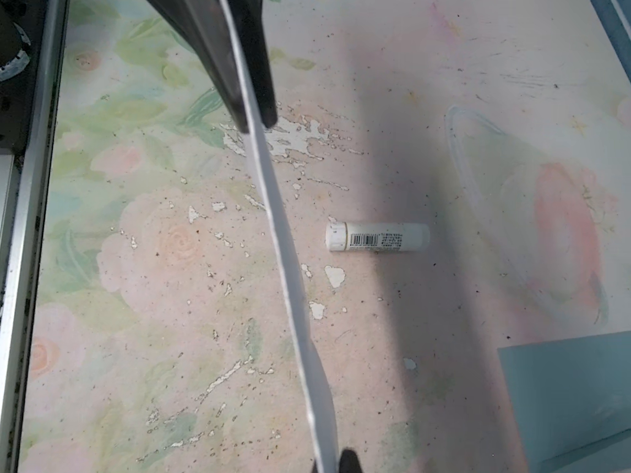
The axial distance from the jaws to the teal envelope is 19.4 cm.
The side-to-side move that centers the gripper on the white glue stick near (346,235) is 1.8 cm right.
The lateral correction needed for the teal envelope is to the right.
